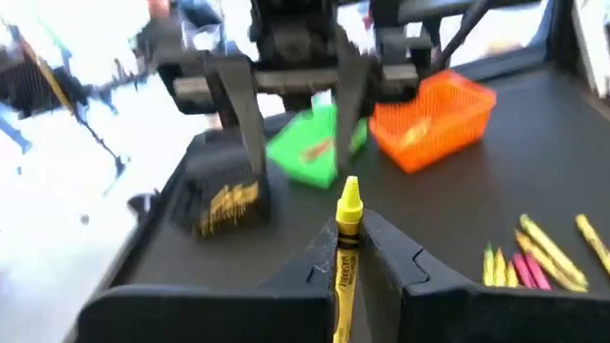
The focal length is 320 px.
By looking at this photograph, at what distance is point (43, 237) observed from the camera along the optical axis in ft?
7.953

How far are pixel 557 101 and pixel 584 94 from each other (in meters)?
0.034

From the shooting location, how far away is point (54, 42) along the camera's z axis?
3.072 metres

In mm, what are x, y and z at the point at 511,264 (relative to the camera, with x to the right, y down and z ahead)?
(202, 91, 306)

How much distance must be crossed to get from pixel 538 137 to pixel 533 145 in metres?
0.020

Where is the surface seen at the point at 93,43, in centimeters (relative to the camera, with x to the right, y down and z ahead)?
(-206.6, -125.2, 311.3)

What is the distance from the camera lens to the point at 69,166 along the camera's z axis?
10.664 feet

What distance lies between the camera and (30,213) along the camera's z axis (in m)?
2.802

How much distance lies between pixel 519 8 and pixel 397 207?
558mm

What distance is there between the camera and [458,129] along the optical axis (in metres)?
0.419

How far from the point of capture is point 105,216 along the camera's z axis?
7.677ft

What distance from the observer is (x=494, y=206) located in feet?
1.194

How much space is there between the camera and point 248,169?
54.4cm

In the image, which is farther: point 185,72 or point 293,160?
point 293,160

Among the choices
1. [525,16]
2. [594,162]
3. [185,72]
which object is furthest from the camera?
[525,16]

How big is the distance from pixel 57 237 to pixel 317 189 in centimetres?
267.1

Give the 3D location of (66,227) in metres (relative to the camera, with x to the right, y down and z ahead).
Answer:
(-1.822, 0.428, 2.419)

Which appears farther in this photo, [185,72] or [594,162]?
[594,162]

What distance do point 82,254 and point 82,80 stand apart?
1131mm

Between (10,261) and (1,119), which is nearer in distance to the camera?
(10,261)

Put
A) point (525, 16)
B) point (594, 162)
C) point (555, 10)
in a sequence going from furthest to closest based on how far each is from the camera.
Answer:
point (525, 16)
point (555, 10)
point (594, 162)

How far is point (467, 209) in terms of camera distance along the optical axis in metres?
0.373

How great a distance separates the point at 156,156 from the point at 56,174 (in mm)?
1342
